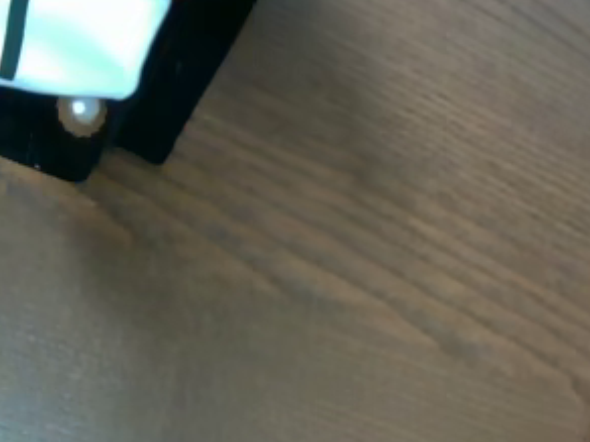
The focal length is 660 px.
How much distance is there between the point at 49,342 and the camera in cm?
27.5

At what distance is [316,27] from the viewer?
1.130 feet

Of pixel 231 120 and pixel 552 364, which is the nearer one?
pixel 231 120

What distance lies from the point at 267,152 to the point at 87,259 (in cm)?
10.0

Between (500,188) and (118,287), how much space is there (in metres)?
0.208

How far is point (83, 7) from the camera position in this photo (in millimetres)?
230

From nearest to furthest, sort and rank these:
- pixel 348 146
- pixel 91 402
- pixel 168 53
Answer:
pixel 91 402
pixel 168 53
pixel 348 146

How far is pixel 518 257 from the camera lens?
358 millimetres

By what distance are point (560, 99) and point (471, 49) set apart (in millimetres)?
61

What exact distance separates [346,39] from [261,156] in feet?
0.268

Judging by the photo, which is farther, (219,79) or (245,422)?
(219,79)

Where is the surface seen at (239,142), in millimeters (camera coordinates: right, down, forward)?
(-28, -38, 319)

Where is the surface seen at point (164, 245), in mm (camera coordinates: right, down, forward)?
(-60, 11, 299)

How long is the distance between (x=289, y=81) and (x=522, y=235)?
0.491 ft

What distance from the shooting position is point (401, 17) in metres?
0.362

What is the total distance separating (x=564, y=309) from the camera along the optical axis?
361 millimetres

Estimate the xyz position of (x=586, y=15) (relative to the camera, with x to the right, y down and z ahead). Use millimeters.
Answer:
(174, -123, 404)

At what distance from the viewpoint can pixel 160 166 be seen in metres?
0.304

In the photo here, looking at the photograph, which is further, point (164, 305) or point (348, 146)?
point (348, 146)

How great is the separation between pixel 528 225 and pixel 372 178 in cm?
9.3

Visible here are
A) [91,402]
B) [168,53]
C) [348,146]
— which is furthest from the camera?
[348,146]

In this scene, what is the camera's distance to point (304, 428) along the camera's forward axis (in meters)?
0.304

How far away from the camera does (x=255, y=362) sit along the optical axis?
0.991 ft
